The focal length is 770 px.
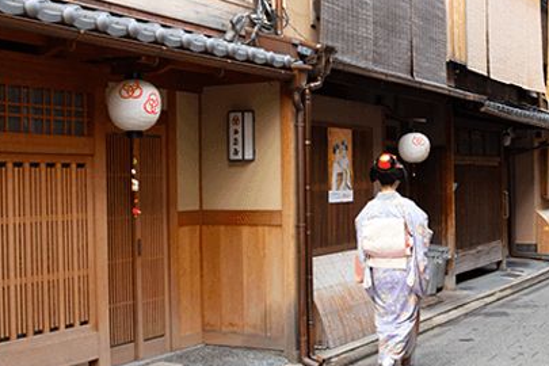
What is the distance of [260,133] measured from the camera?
10.7m

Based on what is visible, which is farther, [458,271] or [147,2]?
[458,271]

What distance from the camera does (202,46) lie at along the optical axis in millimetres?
8303

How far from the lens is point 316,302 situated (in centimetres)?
1134

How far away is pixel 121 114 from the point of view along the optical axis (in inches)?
335

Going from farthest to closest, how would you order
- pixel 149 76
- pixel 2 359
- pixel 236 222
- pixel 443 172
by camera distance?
pixel 443 172, pixel 236 222, pixel 149 76, pixel 2 359

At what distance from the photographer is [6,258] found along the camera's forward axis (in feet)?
25.7

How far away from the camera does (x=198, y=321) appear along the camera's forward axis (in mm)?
11283

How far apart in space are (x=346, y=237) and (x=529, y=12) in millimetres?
11096

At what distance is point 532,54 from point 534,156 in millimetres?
3983

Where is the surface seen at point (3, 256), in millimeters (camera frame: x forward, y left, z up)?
(7820, 2719, -741)

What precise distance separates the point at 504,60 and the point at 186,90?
427 inches

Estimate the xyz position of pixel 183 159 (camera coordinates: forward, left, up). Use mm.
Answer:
(11081, 1299, 341)

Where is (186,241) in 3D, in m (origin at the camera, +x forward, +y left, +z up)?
(11.10, 1.26, -0.84)

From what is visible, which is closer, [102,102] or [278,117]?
[102,102]

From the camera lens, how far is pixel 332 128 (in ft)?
42.7

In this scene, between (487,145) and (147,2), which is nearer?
(147,2)

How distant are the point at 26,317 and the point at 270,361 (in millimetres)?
3505

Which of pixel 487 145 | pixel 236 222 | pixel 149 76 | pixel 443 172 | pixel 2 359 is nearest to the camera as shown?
pixel 2 359

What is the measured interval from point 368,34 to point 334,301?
4.32 metres

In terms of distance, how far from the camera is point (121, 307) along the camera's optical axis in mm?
10003

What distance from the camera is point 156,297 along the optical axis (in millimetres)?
10571

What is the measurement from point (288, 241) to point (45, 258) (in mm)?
3421
